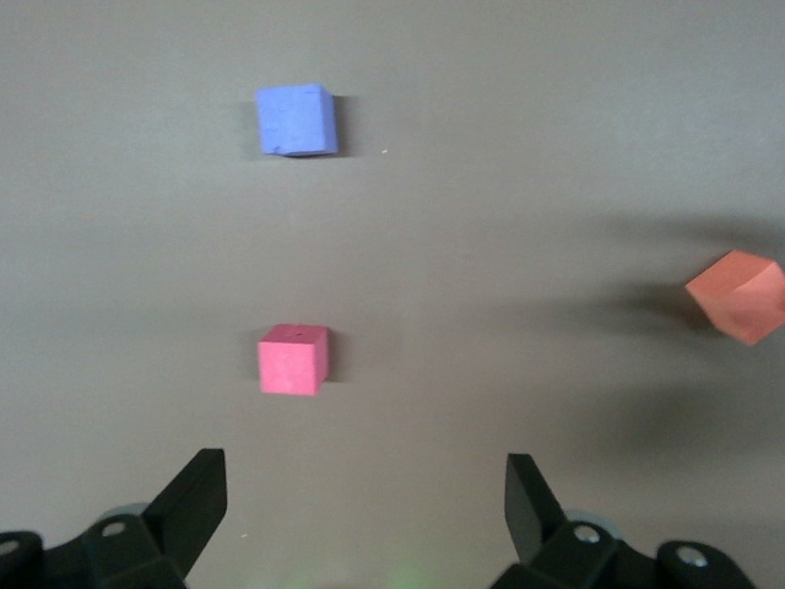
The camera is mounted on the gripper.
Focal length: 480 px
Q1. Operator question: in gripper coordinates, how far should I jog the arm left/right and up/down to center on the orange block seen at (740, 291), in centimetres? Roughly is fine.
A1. Right by 34 centimetres, then up by 4 centimetres

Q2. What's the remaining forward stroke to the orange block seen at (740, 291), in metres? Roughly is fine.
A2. About 0.29 metres

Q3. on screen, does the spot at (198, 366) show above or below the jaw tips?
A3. Above

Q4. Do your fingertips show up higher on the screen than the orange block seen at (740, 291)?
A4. No

